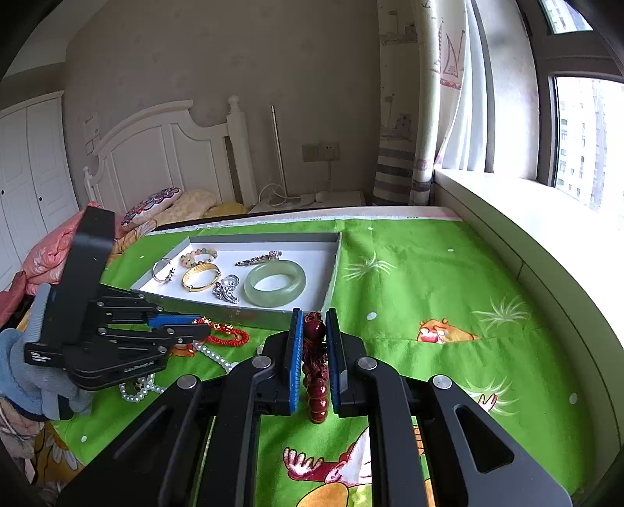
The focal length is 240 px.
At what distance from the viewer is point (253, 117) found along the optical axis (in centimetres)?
100.4

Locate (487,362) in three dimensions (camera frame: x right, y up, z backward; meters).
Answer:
(0.161, -0.097, -0.164)

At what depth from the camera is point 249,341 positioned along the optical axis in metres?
0.233

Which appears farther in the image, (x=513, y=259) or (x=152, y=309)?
(x=513, y=259)

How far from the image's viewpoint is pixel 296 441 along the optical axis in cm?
13.7

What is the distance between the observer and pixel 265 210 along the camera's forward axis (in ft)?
3.388

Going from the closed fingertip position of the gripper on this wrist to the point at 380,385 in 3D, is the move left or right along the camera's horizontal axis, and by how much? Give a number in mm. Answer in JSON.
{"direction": "right", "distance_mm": 19}

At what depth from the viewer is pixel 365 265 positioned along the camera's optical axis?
0.316 m

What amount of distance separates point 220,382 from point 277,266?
0.837ft

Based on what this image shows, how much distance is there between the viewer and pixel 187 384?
0.061 m

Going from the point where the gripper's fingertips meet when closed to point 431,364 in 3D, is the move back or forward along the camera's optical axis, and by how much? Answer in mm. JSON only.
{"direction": "forward", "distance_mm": 50}

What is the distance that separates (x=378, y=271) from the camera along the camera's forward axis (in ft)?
0.960

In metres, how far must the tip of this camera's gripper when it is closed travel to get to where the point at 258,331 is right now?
0.135

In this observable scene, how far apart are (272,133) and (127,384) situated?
1140 mm

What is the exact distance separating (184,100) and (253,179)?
63.9 cm

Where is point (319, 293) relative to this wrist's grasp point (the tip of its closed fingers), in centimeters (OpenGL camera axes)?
(0.6, -0.6, -15.7)

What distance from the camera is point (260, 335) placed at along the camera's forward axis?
0.237 meters

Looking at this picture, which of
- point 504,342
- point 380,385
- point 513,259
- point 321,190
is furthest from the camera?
point 321,190

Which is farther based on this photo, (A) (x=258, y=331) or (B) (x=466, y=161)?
(B) (x=466, y=161)

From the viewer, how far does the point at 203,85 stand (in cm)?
91.3

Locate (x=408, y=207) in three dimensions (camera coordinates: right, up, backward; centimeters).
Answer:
(21.4, 11.5, -50.8)

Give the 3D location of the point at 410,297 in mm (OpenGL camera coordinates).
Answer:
(110, -45, -256)

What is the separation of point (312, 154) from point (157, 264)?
3.058ft

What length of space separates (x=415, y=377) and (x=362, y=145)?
1073mm

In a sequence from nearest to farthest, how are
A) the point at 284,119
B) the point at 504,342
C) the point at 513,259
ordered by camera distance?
the point at 504,342 → the point at 513,259 → the point at 284,119

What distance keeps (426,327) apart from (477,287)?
0.356 feet

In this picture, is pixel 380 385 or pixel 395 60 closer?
pixel 380 385
